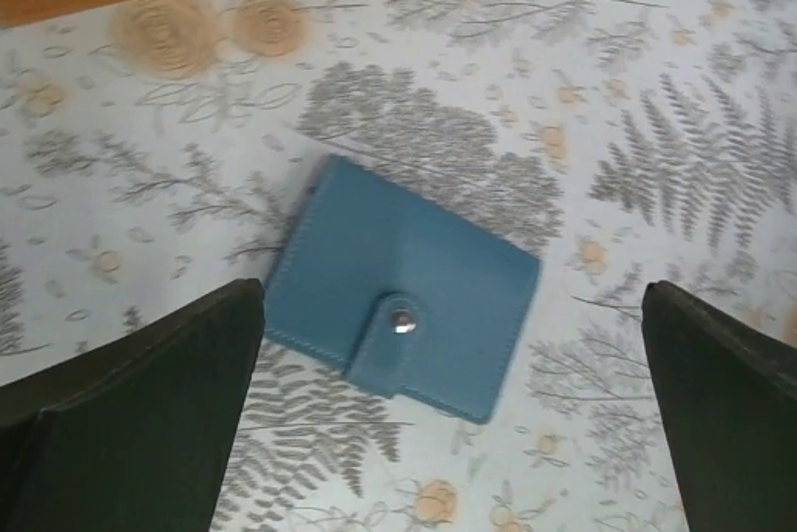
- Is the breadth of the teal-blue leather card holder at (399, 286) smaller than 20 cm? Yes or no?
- Yes.
